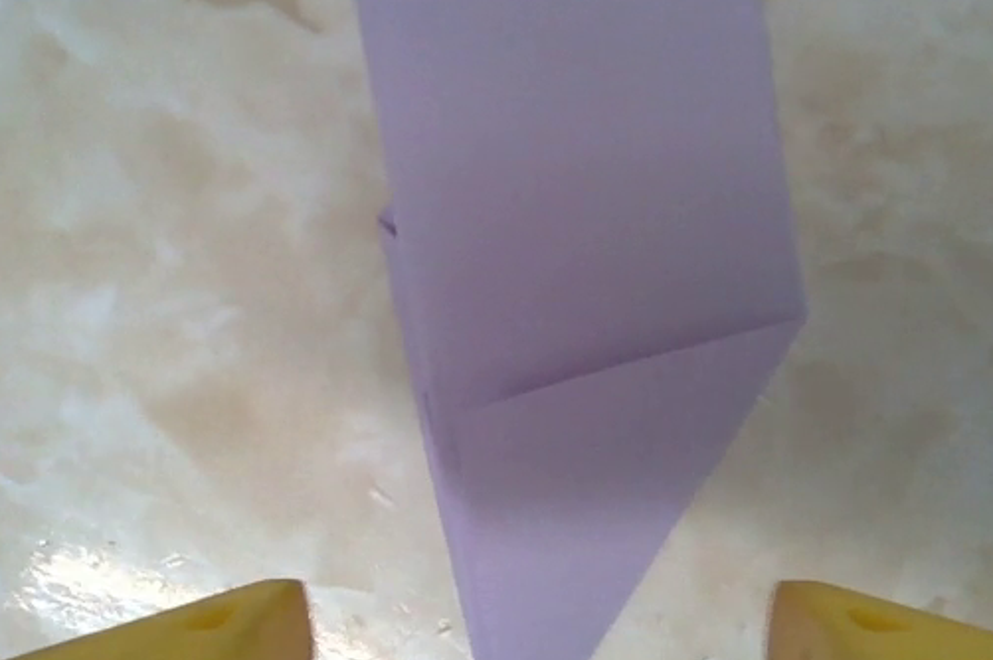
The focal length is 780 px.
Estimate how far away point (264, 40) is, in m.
0.195
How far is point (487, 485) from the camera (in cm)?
18.9
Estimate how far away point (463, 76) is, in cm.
19.5
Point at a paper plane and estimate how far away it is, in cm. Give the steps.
Location: (576, 321)
Edge pixels: (406, 352), (803, 298)
Size in pixels = sqrt((803 - 406)^2 + (352 - 298)^2) = 401 px
Physical size: about 10.0 cm
Depth = focal length * physical size / size in pixels = 780 * 10.0 / 401 = 19.5 cm
